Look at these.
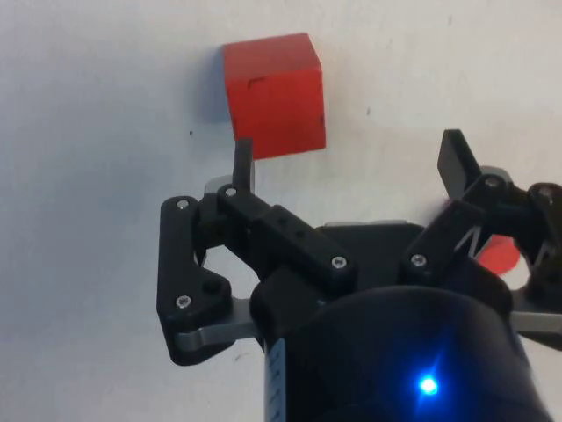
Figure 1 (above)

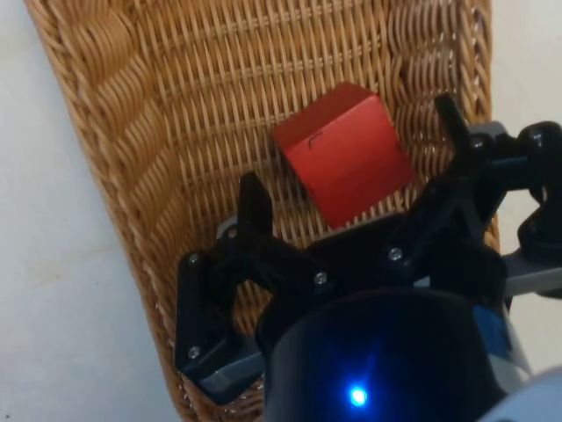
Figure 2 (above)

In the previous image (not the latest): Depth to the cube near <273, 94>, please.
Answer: 26.8 cm
